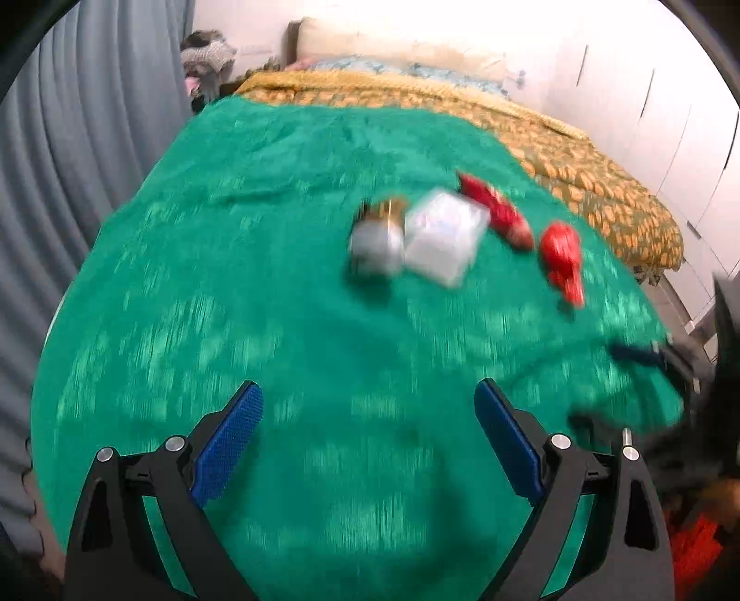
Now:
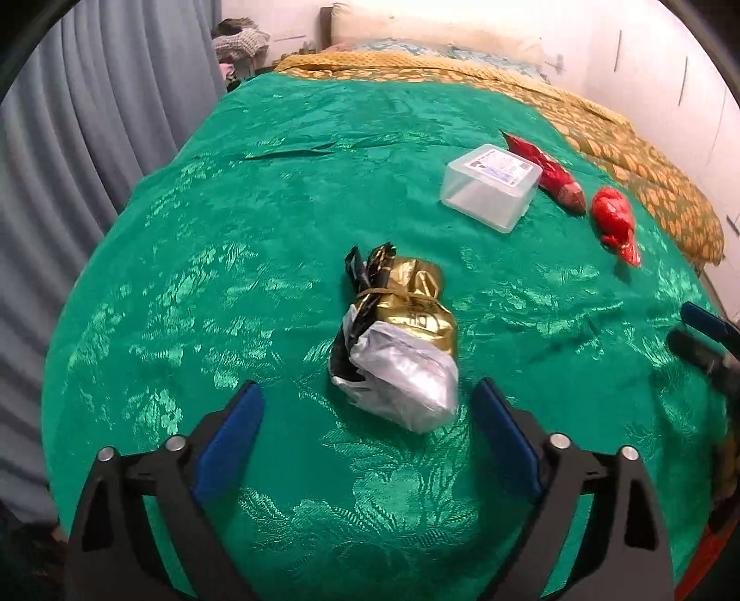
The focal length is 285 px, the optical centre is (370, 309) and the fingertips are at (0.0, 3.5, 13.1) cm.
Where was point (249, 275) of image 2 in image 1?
[218, 331]
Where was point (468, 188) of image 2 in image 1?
[417, 242]
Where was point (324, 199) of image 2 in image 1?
[283, 250]
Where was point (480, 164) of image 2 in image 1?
[430, 215]
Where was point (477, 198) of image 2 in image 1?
[426, 252]
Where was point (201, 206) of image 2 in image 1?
[167, 254]
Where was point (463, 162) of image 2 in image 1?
[413, 214]
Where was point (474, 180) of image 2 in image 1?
[422, 236]
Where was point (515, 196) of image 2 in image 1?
[462, 248]
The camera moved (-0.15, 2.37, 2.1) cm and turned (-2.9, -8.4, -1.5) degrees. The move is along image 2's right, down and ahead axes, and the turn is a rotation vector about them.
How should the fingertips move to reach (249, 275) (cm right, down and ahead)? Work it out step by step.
In image 1: (218, 331)
Lens distortion: too large to triangulate
Depth ≈ 15.4 cm
Right of the camera ≈ -7.0 cm
Down from the camera ≈ -2.0 cm
Offset = (right, down, depth) - fingertips = (-7.0, -2.0, 15.4) - (0.0, 3.5, 13.1) = (-7.0, -5.5, 2.3) cm
Would the fingertips close on that exact spot? no
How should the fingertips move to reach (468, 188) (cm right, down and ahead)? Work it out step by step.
In image 1: (417, 242)
Lens distortion: too large to triangulate
Depth ≈ 17.2 cm
Right of the camera ≈ 6.6 cm
Down from the camera ≈ -8.2 cm
Offset = (right, down, depth) - fingertips = (6.6, -8.2, 17.2) - (0.0, 3.5, 13.1) = (6.6, -11.7, 4.1) cm
Would the fingertips close on that exact spot? no
